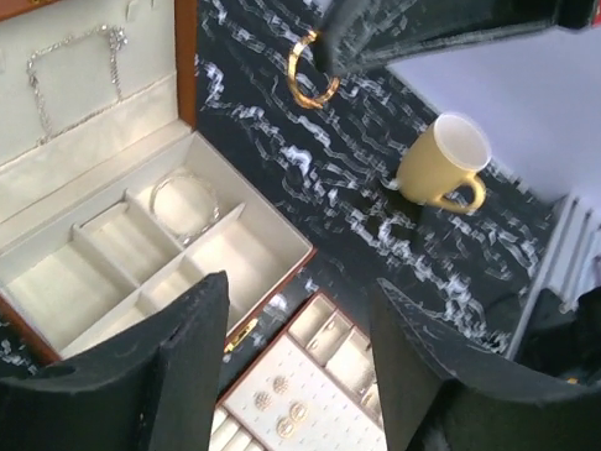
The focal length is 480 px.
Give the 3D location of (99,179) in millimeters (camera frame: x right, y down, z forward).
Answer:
(-173, -39, 417)

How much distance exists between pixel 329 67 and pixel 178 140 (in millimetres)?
346

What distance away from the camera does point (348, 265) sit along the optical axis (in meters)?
0.554

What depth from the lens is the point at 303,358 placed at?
1.505 feet

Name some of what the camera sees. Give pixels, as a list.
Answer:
- small gold ring (309, 68)
- fine chain (74, 59)

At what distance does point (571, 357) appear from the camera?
1.761 feet

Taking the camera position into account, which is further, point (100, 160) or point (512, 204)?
point (512, 204)

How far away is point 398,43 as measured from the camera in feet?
0.487

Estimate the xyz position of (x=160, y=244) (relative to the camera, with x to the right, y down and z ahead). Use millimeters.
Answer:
(-134, 18, 463)

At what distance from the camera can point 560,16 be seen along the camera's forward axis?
161mm

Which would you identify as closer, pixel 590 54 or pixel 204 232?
pixel 204 232

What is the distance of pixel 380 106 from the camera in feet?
2.286

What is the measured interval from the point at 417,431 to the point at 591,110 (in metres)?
0.754

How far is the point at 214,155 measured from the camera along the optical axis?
473 millimetres

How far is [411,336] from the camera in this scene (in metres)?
0.094

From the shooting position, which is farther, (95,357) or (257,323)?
(257,323)

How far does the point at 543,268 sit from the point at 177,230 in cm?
51.4

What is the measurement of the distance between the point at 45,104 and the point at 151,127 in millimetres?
119
